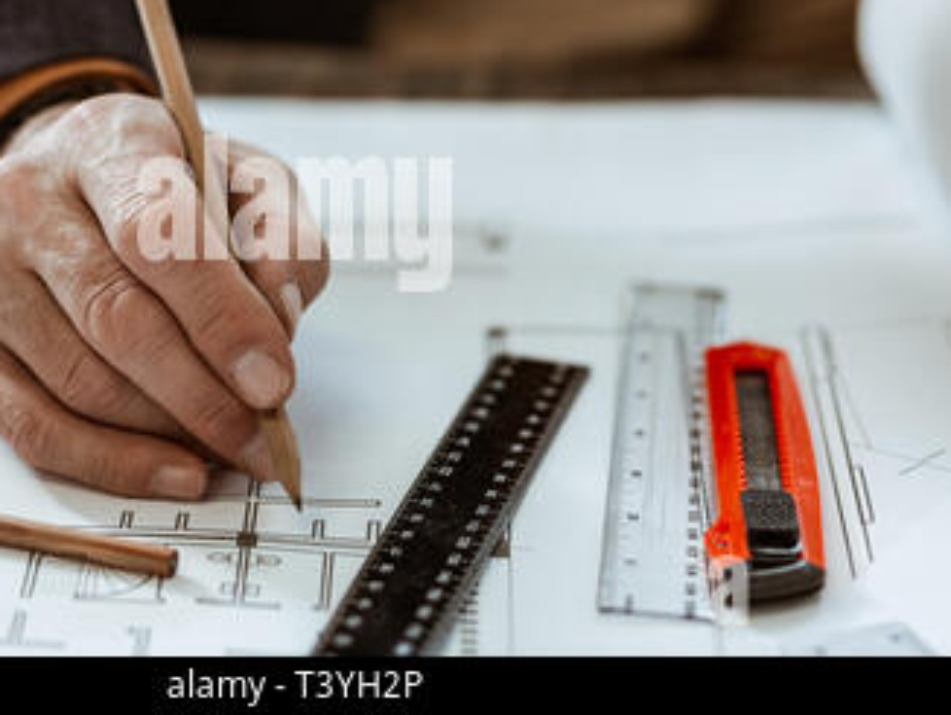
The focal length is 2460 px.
With the gripper opened to 50 mm, will the red utility knife near (762, 474) fit between the fingers? Yes or no?
Answer:
Yes
How much distance separates the camera from the red utility knife near (762, 474)?
Answer:
It's about 669 mm away.
From where this photo was taken, how far away is the wooden pencil near (193, 150)?
Answer:
673 mm or so.
